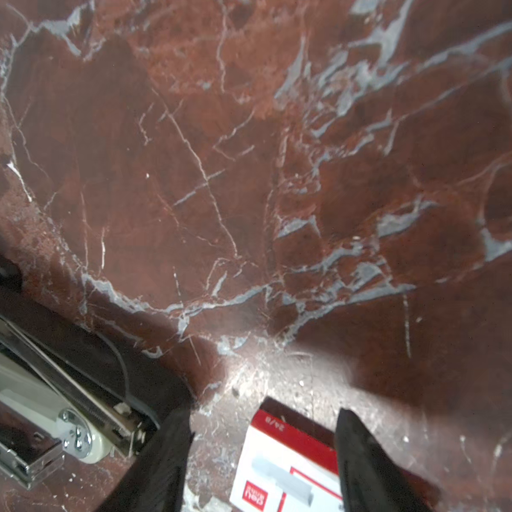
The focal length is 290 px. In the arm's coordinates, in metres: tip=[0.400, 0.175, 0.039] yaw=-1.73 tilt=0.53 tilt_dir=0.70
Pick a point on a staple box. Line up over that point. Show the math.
Staple box: pixel (286, 465)
Spot straight below the gripper: (284, 379)
Error right in the picture ≈ 0.004 m
Error up in the picture ≈ -0.029 m
Picture right, in the arm's axes = (cos(yaw), sin(yaw)) = (cos(-1.73), sin(-1.73)) = (-0.159, -0.987)
Picture up, in the arm's axes = (-sin(yaw), cos(yaw)) = (0.987, -0.159)
Move = error right × picture right + error up × picture up = 0.004 × (-0.159, -0.987) + (-0.029) × (0.987, -0.159) = (-0.029, 0.001) m
Goal = tip + move = (0.400, 0.175) + (-0.029, 0.001) = (0.371, 0.176) m
Length of the move = √((-0.029)² + 0.001²) = 0.029 m
Lined up to begin with (within 0.02 m)? 0.029 ≥ 0.02, so no
